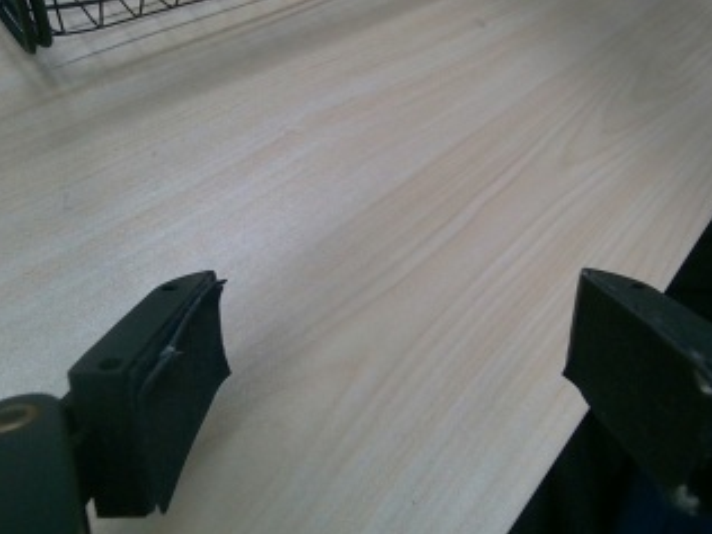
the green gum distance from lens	Not in the image
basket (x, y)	(30, 19)
